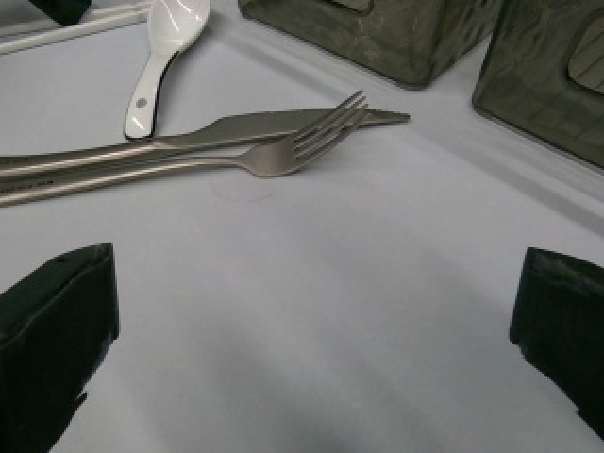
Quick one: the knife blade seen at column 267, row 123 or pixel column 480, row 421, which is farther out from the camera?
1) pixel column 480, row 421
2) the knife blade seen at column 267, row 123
2
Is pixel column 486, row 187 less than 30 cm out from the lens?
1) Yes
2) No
1
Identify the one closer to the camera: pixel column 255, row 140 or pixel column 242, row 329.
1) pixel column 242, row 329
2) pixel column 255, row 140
1
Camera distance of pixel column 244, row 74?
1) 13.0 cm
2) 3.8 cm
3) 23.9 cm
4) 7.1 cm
3
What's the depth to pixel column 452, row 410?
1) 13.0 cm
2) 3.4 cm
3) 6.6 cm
1
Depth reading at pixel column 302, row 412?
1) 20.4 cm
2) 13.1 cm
2
